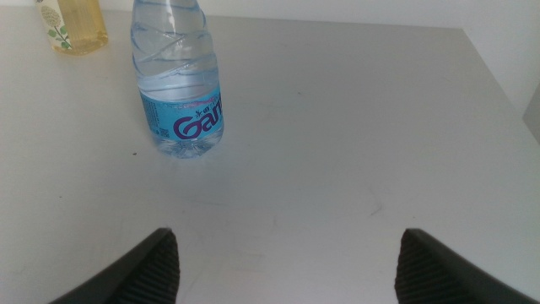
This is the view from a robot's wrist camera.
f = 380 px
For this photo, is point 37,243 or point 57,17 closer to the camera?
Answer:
point 37,243
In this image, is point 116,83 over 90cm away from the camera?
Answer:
no
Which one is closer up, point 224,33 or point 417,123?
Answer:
point 417,123
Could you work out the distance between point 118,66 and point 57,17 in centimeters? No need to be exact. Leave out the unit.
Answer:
9
